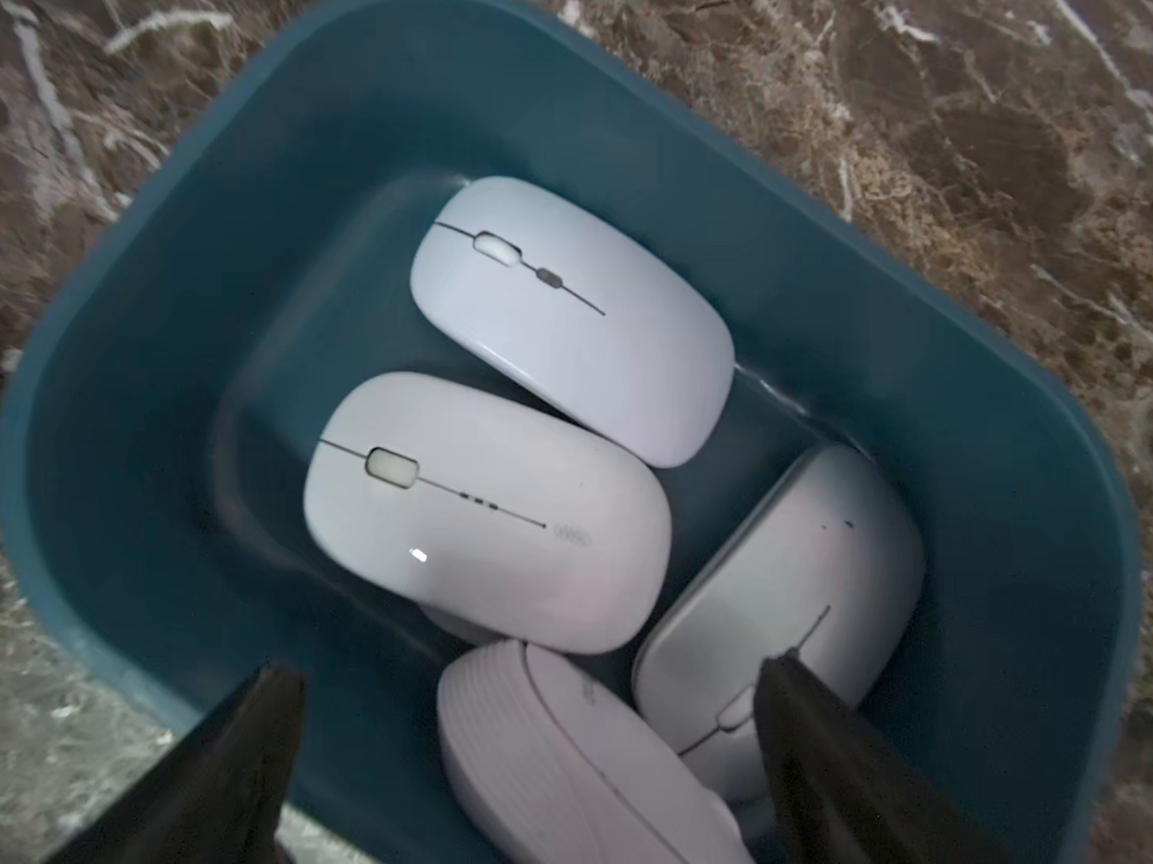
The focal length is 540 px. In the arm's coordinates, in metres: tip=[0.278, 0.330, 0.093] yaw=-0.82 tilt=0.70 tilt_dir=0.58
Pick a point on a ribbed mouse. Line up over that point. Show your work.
Ribbed mouse: at (557, 761)
Where the gripper would land: (501, 641)
Error right in the picture ≈ 0.011 m
Error up in the picture ≈ -0.019 m
Picture right, in the arm's axes = (cos(yaw), sin(yaw)) = (cos(-0.82), sin(-0.82)) = (0.682, -0.731)
Picture up, in the arm's axes = (-sin(yaw), cos(yaw)) = (0.731, 0.682)
Move = error right * picture right + error up * picture up = 0.011 * (0.682, -0.731) + (-0.019) * (0.731, 0.682) = (-0.006, -0.021) m
Target = tip + move = (0.278, 0.330) + (-0.006, -0.021) = (0.272, 0.309) m
Length of the move = sqrt((-0.006)^2 + (-0.021)^2) = 0.022 m
Lined up already (within 0.02 m)? 0.022 >= 0.02, so no
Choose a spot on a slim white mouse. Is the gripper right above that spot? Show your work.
Slim white mouse: at (570, 312)
Where the gripper would land: (501, 641)
Error right in the picture ≈ 0.020 m
Error up in the picture ≈ 0.086 m
Picture right, in the arm's axes = (cos(yaw), sin(yaw)) = (cos(-0.82), sin(-0.82)) = (0.682, -0.731)
Picture up, in the arm's axes = (-sin(yaw), cos(yaw)) = (0.731, 0.682)
Move = error right * picture right + error up * picture up = 0.020 * (0.682, -0.731) + 0.086 * (0.731, 0.682) = (0.077, 0.044) m
Target = tip + move = (0.278, 0.330) + (0.077, 0.044) = (0.355, 0.374) m
Length of the move = sqrt(0.077^2 + 0.044^2) = 0.089 m
Lined up (within 0.02 m)? 0.089 >= 0.02, so no
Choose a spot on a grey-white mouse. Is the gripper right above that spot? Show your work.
Grey-white mouse: at (792, 584)
Where the gripper would land: (501, 641)
Error right in the picture ≈ 0.087 m
Error up in the picture ≈ 0.012 m
Picture right, in the arm's axes = (cos(yaw), sin(yaw)) = (cos(-0.82), sin(-0.82)) = (0.682, -0.731)
Picture up, in the arm's axes = (-sin(yaw), cos(yaw)) = (0.731, 0.682)
Move = error right * picture right + error up * picture up = 0.087 * (0.682, -0.731) + 0.012 * (0.731, 0.682) = (0.068, -0.055) m
Target = tip + move = (0.278, 0.330) + (0.068, -0.055) = (0.346, 0.275) m
Length of the move = sqrt(0.068^2 + (-0.055)^2) = 0.087 m
Lined up (within 0.02 m)? 0.087 >= 0.02, so no
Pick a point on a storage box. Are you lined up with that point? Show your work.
Storage box: at (159, 404)
Where the gripper would land: (501, 641)
Error right in the picture ≈ -0.089 m
Error up in the picture ≈ 0.054 m
Picture right, in the arm's axes = (cos(yaw), sin(yaw)) = (cos(-0.82), sin(-0.82)) = (0.682, -0.731)
Picture up, in the arm's axes = (-sin(yaw), cos(yaw)) = (0.731, 0.682)
Move = error right * picture right + error up * picture up = -0.089 * (0.682, -0.731) + 0.054 * (0.731, 0.682) = (-0.021, 0.102) m
Target = tip + move = (0.278, 0.330) + (-0.021, 0.102) = (0.257, 0.432) m
Length of the move = sqrt((-0.021)^2 + 0.102^2) = 0.104 m
Lined up (within 0.02 m)? 0.104 >= 0.02, so no
